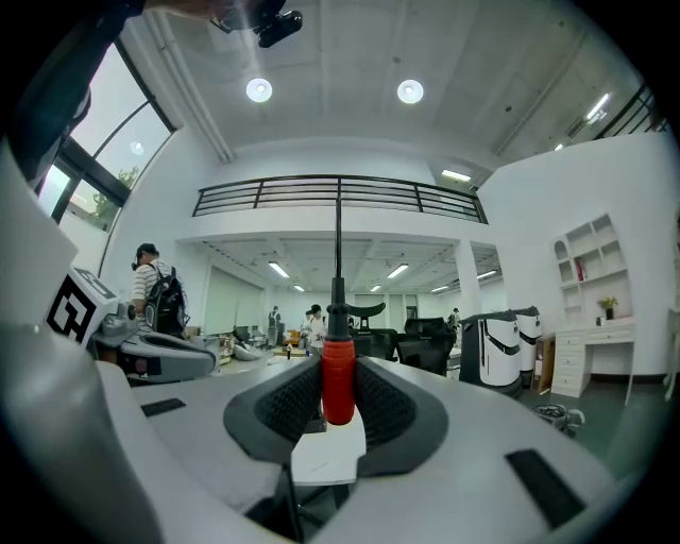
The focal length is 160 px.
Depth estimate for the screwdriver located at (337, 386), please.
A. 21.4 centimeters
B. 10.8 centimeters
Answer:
B
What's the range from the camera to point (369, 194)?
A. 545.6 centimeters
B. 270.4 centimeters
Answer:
B
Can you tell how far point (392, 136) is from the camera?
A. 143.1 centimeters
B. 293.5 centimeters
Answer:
B
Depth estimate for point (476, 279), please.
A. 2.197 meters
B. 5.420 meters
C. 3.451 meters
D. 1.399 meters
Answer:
A
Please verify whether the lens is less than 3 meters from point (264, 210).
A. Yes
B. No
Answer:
A
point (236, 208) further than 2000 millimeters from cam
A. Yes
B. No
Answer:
A
